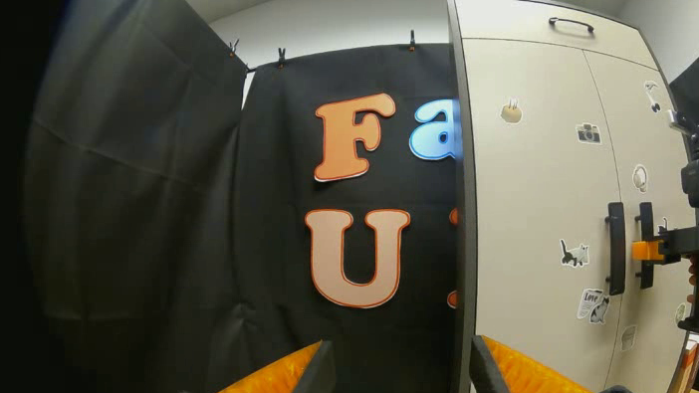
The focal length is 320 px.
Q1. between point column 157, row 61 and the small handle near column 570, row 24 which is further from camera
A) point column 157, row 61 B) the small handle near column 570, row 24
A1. A) point column 157, row 61

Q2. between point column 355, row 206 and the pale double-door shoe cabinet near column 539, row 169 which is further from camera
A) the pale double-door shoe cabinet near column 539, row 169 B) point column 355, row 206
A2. B) point column 355, row 206

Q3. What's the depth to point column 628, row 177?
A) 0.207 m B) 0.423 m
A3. B) 0.423 m

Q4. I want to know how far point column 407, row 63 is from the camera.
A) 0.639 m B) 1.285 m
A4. B) 1.285 m

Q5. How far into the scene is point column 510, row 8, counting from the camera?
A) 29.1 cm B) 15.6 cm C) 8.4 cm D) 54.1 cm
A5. D) 54.1 cm

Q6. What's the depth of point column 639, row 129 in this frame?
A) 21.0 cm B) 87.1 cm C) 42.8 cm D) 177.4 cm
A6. C) 42.8 cm

